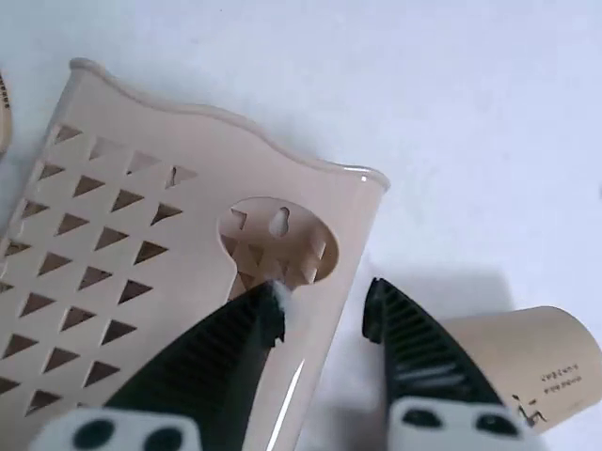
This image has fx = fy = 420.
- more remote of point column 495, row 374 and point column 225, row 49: Point column 225, row 49
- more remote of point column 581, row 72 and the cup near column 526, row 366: Point column 581, row 72
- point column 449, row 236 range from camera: 0.260 m
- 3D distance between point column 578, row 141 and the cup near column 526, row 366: 0.163 m
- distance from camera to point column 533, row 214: 0.268 m
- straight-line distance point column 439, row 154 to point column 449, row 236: 0.051 m
